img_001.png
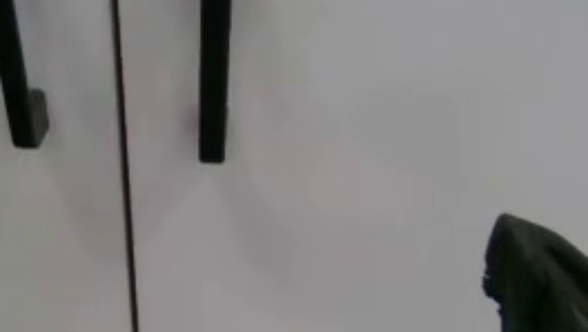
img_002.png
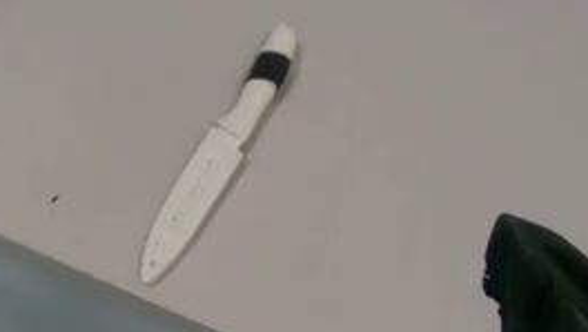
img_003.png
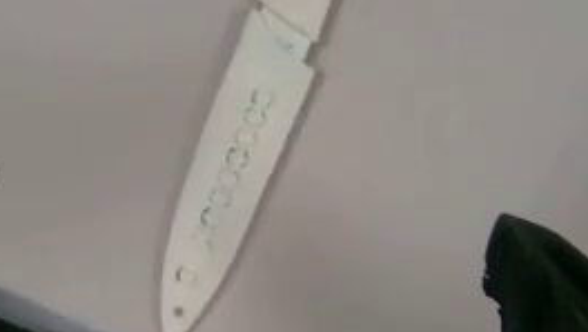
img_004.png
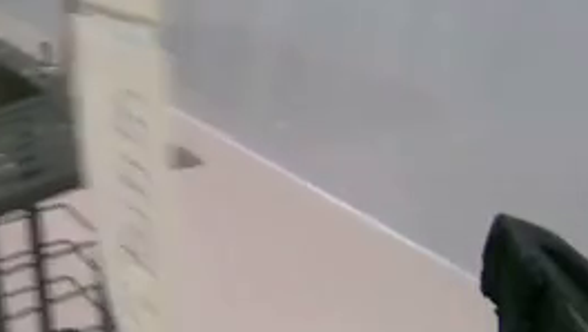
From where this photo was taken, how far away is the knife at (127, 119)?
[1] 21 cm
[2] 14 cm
[1]
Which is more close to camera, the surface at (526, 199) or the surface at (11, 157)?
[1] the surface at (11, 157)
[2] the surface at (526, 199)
[1]
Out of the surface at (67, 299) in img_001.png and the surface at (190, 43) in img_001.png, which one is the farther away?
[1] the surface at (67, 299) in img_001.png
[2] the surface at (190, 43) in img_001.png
[1]
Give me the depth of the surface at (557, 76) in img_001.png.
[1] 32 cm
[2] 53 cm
[1]
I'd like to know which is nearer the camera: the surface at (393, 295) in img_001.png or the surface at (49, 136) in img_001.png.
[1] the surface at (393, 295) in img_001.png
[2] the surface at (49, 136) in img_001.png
[2]
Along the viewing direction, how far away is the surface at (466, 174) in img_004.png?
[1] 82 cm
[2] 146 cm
[1]
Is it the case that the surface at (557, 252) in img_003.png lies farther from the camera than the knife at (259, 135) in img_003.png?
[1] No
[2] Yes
[1]
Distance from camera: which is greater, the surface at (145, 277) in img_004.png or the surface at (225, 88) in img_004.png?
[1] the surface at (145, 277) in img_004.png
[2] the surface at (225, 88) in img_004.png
[2]
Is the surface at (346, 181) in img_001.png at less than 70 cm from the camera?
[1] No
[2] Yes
[2]
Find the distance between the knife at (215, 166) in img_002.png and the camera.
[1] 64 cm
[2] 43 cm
[2]
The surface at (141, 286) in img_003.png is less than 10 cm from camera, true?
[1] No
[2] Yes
[1]
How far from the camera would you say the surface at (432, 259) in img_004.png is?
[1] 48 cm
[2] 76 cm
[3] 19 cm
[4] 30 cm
[2]
